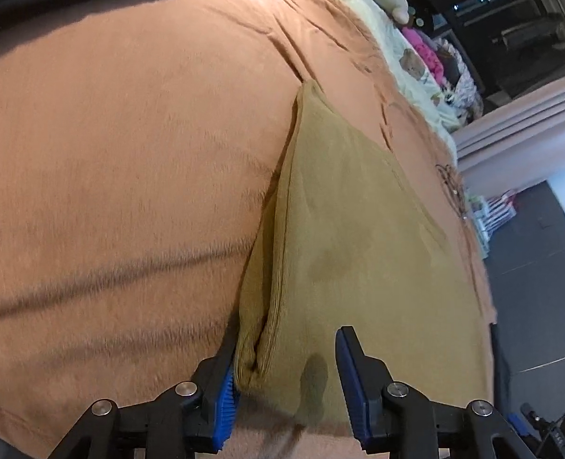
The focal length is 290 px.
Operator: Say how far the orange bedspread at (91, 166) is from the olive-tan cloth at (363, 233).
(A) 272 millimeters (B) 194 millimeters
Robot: B
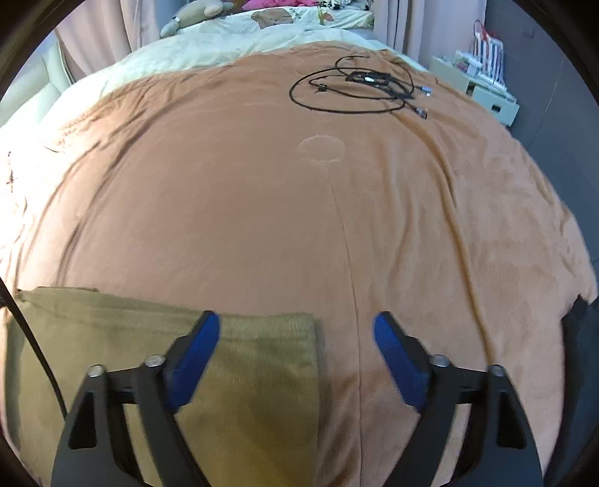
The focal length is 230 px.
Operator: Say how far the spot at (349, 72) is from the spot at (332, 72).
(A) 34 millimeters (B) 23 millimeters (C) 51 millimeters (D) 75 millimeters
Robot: A
